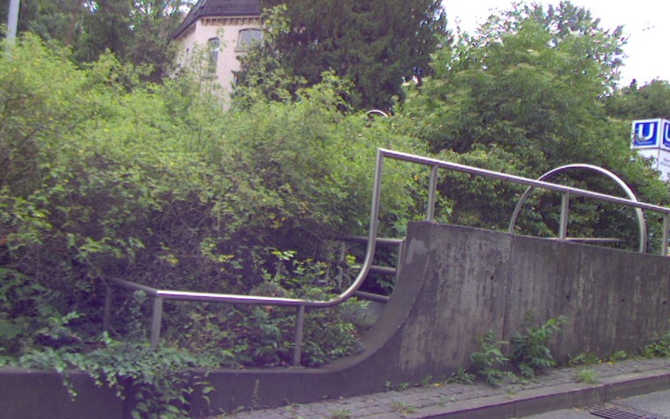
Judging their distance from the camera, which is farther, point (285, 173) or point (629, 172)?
point (629, 172)

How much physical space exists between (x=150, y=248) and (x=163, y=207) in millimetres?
1366

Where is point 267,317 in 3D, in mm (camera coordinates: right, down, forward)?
(-510, 771, 5262)

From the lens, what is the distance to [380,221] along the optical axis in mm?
8736

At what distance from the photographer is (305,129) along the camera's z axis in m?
6.21

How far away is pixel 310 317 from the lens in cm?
635

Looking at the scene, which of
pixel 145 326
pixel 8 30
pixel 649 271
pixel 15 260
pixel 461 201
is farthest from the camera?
pixel 461 201

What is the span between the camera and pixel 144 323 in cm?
534

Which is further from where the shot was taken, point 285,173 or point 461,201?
point 461,201

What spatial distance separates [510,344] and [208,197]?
2986 mm

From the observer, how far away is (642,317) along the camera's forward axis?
7785 millimetres

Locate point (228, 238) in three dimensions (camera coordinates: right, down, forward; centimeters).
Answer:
(-84, 22, 551)

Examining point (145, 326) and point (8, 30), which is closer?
point (145, 326)

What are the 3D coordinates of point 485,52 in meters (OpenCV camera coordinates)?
(2.31, -2.35, 11.55)

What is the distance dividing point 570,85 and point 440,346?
709 centimetres

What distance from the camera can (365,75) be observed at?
2874 cm

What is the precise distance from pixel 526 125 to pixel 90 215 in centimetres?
779

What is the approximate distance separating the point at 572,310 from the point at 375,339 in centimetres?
244

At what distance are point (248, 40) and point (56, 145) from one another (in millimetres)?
2073

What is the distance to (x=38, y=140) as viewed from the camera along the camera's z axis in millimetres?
5355

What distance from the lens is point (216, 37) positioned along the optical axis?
6.80 m

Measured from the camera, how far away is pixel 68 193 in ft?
16.8

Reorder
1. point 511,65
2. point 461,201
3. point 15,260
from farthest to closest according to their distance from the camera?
point 511,65 → point 461,201 → point 15,260
